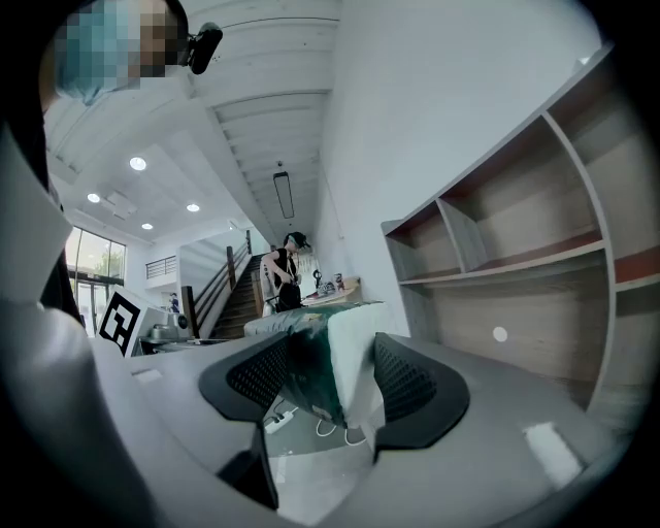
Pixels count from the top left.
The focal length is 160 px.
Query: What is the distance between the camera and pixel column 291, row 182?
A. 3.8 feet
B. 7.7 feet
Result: B. 7.7 feet
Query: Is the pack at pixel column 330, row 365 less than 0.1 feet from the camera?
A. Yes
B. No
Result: B. No
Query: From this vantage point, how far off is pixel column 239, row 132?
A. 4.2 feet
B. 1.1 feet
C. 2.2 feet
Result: A. 4.2 feet
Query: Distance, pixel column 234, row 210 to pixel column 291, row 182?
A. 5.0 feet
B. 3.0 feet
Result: A. 5.0 feet
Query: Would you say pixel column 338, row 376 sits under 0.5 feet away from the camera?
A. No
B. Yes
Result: B. Yes
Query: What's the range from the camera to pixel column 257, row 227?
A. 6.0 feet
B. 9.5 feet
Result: B. 9.5 feet
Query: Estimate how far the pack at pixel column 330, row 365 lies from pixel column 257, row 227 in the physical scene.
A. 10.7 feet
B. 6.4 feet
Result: A. 10.7 feet
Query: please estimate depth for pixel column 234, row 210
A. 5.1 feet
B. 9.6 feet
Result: B. 9.6 feet
